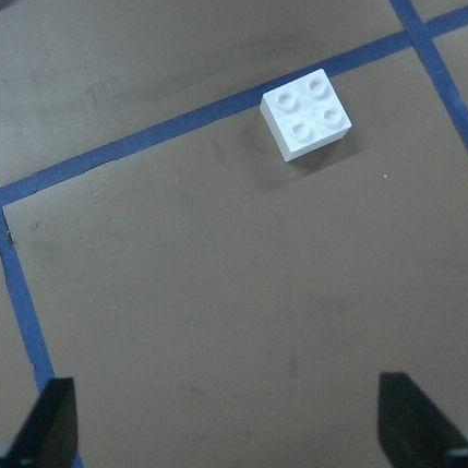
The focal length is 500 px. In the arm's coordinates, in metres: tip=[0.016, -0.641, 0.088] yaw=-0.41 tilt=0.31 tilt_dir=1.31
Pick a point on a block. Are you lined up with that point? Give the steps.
Block: at (304, 112)
Where the gripper would land: (222, 366)
Gap right in the picture ≈ 0.043 m
Gap up in the picture ≈ 0.117 m
Picture right, in the arm's axes = (cos(yaw), sin(yaw)) = (cos(-0.41), sin(-0.41)) = (0.917, -0.399)
Picture up, in the arm's axes = (-sin(yaw), cos(yaw)) = (0.399, 0.917)
Move = gap right × picture right + gap up × picture up = 0.043 × (0.917, -0.399) + 0.117 × (0.399, 0.917) = (0.086, 0.090) m
Goal = tip + move = (0.016, -0.641) + (0.086, 0.090) = (0.102, -0.551) m
Distance to move = √(0.086² + 0.090²) = 0.124 m
Lined up (within 0.02 m)? 0.124 ≥ 0.02, so no
